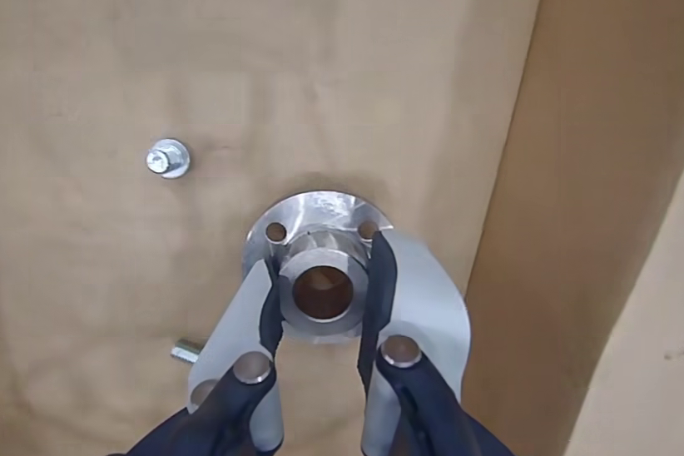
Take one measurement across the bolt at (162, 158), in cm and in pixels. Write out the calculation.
Real size ≈ 1.3 cm
Edge pixels: (146, 158), (190, 158)
Size in the image = 190 − 146 = 44 px
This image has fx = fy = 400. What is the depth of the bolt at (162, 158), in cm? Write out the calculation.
Depth = focal length × real size ÷ size in the image = 400 × 1.3 ÷ 44 = 11.8 cm
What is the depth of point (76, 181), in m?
0.133
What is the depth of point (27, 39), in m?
0.117
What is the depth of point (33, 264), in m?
0.140
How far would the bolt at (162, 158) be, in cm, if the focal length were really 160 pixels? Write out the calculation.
Depth = focal length × real size ÷ size in the image = 160 × 1.3 ÷ 44 = 4.7 cm
